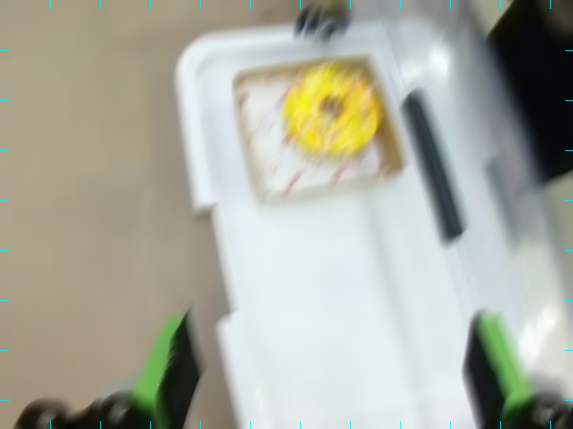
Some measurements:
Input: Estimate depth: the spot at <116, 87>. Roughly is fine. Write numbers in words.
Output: forty-nine centimetres
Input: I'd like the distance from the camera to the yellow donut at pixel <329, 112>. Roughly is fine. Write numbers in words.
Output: forty-eight centimetres
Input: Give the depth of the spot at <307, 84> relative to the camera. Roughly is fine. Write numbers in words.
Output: forty-seven centimetres
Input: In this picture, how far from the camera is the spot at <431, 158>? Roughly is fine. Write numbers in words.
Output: twenty-eight centimetres
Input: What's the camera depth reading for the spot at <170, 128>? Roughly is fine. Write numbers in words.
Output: forty-eight centimetres
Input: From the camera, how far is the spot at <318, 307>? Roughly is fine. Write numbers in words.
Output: forty-four centimetres
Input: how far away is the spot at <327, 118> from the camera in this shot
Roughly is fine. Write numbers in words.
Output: forty-six centimetres
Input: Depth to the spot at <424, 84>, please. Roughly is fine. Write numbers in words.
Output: fifty-two centimetres
